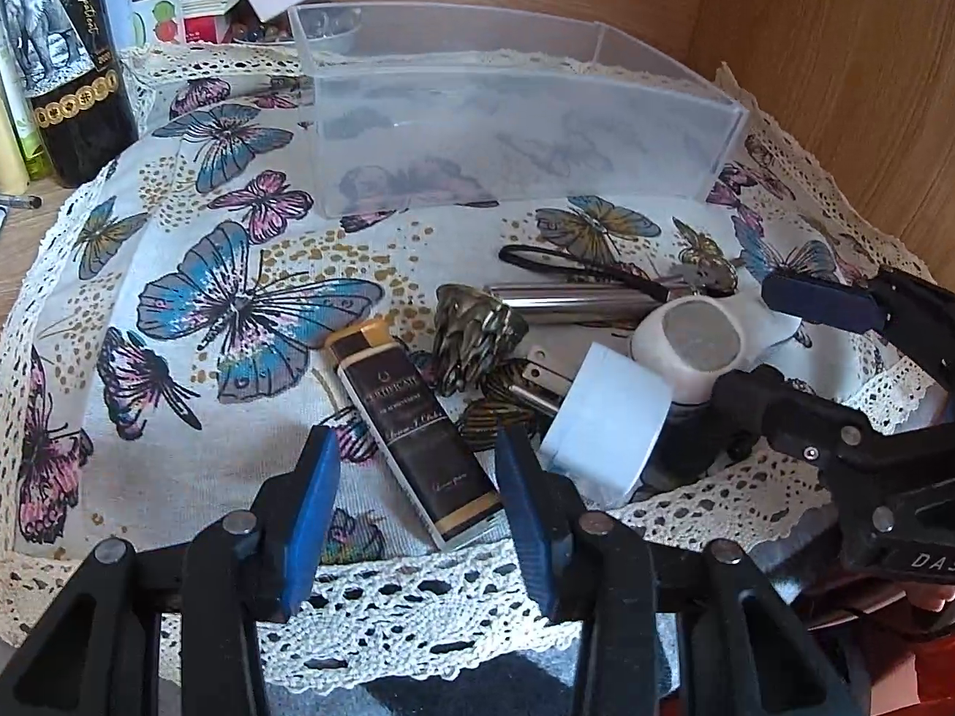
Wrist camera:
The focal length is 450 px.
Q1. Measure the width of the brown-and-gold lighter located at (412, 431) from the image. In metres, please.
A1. The brown-and-gold lighter located at (412, 431): about 0.022 metres.

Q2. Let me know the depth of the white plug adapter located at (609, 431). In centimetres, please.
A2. Roughly 10.9 centimetres.

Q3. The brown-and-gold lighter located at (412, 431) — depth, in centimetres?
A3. It's 12.9 centimetres away.

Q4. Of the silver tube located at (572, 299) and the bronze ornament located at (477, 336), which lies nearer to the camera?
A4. The bronze ornament, by the look of it.

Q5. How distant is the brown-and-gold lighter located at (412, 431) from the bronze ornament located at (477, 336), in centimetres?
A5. Somewhere around 3.5 centimetres.

